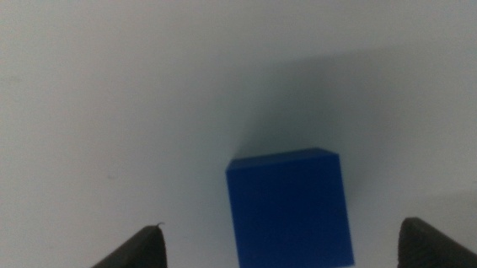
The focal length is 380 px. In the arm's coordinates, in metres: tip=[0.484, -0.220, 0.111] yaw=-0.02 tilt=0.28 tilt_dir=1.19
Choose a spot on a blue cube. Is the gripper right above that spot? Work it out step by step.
Blue cube: pixel (289, 213)
Spot straight below the gripper: (270, 218)
Gap right in the picture ≈ 0.008 m
Gap up in the picture ≈ 0.002 m
Picture right, in the arm's axes = (cos(yaw), sin(yaw)) = (cos(-0.02), sin(-0.02)) = (1.000, -0.020)
Picture up, in the arm's axes = (-sin(yaw), cos(yaw)) = (0.020, 1.000)
Move = gap right × picture right + gap up × picture up = 0.008 × (1.000, -0.020) + 0.002 × (0.020, 1.000) = (0.008, 0.002) m
New position = tip + move = (0.484, -0.220) + (0.008, 0.002) = (0.492, -0.218) m
Length of the move = √(0.008² + 0.002²) = 0.008 m
Lined up (within 0.02 m)? 0.008 < 0.02, so yes
